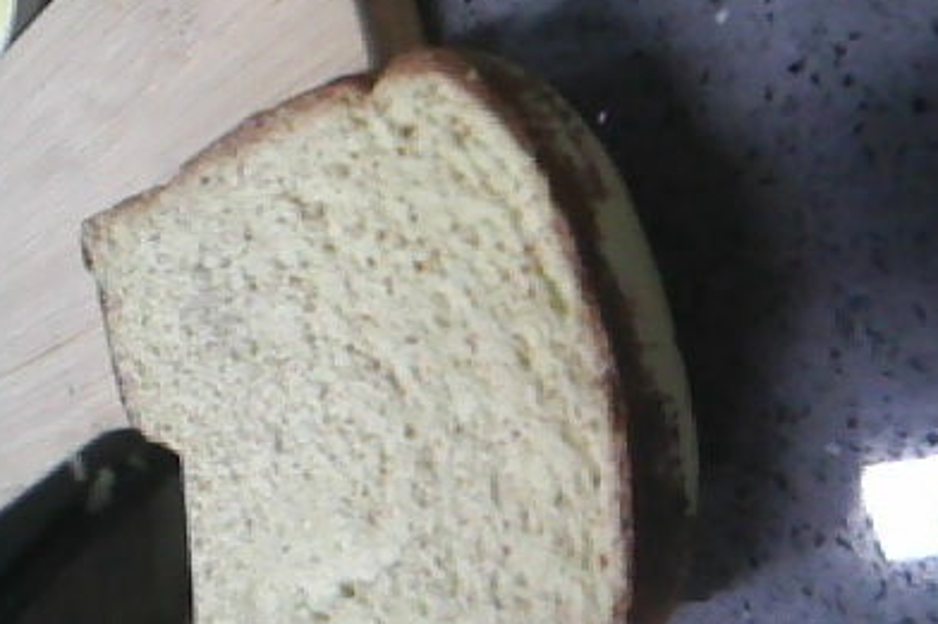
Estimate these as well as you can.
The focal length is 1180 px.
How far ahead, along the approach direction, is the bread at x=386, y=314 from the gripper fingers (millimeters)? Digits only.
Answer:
76
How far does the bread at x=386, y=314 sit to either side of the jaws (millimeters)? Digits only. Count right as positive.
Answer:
-28
